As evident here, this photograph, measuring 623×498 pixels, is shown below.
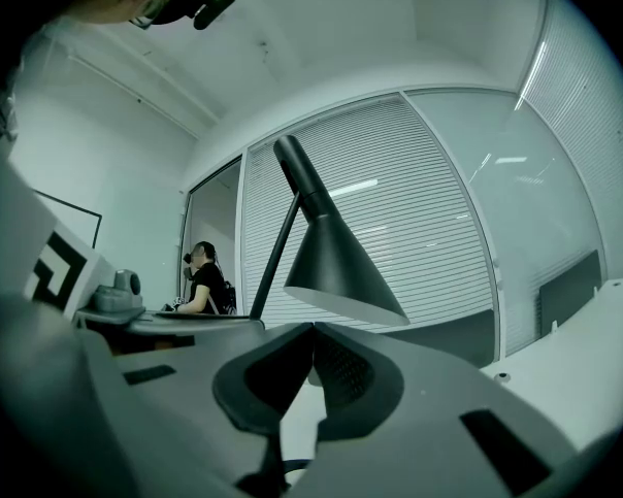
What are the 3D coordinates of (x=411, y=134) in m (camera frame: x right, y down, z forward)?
(0.519, -0.609, 0.623)

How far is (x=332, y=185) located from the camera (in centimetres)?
74.5

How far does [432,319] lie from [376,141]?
878 millimetres

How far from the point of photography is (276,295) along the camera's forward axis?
0.752 meters

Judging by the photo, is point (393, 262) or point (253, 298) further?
point (253, 298)

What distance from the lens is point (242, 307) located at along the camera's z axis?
80.7cm

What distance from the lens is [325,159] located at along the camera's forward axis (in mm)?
793

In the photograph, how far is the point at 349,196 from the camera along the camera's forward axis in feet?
2.291

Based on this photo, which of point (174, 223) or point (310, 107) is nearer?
point (310, 107)

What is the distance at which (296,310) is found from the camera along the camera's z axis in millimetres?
694

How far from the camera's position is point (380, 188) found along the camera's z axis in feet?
2.123

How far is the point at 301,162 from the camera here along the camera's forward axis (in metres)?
0.200

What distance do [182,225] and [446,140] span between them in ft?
7.134

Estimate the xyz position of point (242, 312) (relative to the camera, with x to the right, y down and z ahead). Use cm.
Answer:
(-38.5, 35.6, 79.9)

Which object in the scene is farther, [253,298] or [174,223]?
[174,223]

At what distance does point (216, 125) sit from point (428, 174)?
7.806 feet

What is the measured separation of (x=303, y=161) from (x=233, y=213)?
7.502 ft

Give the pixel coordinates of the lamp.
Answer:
(333, 261)
